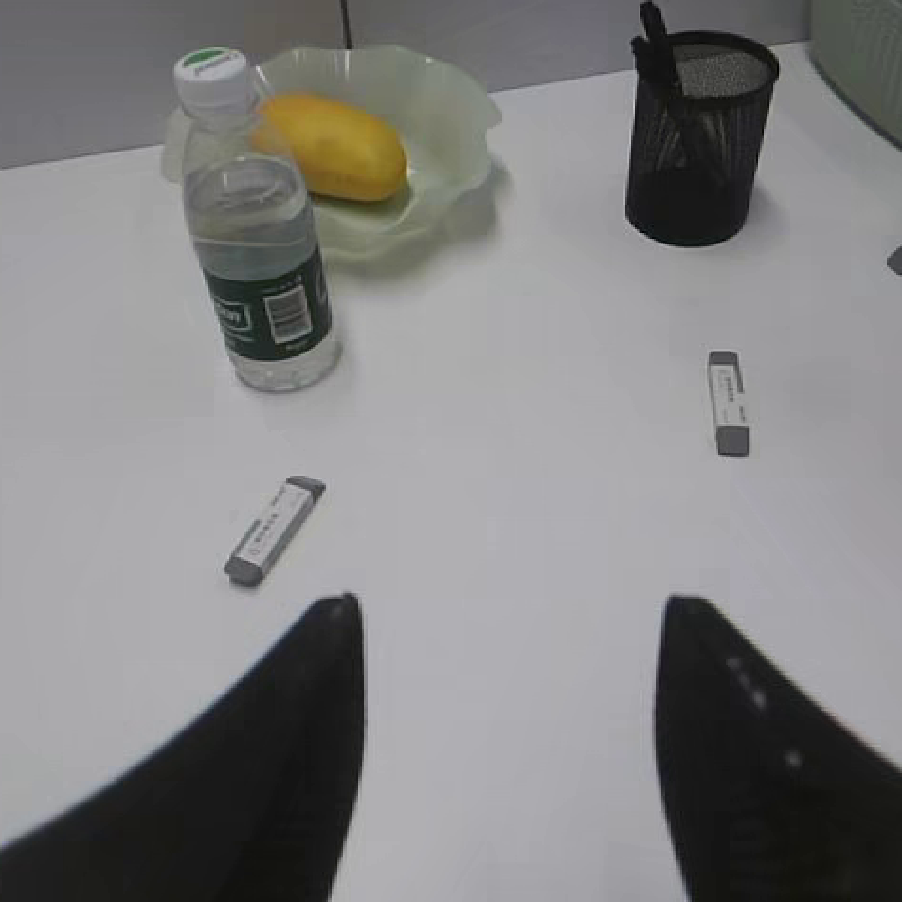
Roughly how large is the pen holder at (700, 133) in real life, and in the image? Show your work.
Physical size ~ 12.4 cm
Edge pixels: (671, 242), (718, 33)
Size in pixels = sqrt((718 - 671)**2 + (242 - 33)**2) = 214 px
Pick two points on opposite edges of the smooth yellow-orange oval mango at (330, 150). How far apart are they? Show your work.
Physical size ~ 5.9 cm
Edge pixels: (318, 192), (345, 105)
Size in pixels = sqrt((345 - 318)**2 + (192 - 105)**2) = 91 px
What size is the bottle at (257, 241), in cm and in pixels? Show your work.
Physical size ~ 17.3 cm
Edge pixels: (199, 52), (302, 386)
Size in pixels = sqrt((302 - 199)**2 + (386 - 52)**2) = 350 px
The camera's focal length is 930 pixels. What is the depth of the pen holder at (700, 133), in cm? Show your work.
Depth = focal length * physical size / size in pixels = 930 * 12.4 / 214 = 53.9 cm
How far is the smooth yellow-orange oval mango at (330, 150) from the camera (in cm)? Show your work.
Depth = focal length * physical size / size in pixels = 930 * 5.9 / 91 = 60.3 cm
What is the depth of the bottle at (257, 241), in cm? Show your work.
Depth = focal length * physical size / size in pixels = 930 * 17.3 / 350 = 46.0 cm
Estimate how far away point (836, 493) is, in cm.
45.0
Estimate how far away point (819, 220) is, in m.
0.60
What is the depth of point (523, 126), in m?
0.69
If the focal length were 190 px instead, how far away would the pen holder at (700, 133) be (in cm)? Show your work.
Depth = focal length * physical size / size in pixels = 190 * 12.4 / 214 = 11.0 cm
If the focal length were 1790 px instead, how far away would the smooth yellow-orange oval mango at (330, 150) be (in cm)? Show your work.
Depth = focal length * physical size / size in pixels = 1790 * 5.9 / 91 = 116.1 cm
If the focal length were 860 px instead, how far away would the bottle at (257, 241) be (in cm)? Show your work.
Depth = focal length * physical size / size in pixels = 860 * 17.3 / 350 = 42.5 cm
